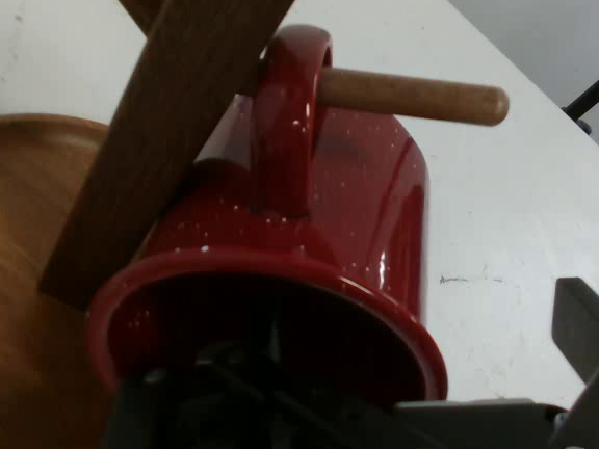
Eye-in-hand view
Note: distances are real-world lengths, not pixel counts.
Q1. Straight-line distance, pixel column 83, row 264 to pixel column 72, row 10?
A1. 172 mm.

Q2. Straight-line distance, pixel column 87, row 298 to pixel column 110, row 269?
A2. 23 mm.

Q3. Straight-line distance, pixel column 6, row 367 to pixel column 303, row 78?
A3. 142 mm.

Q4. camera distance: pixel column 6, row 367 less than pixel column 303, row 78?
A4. No.

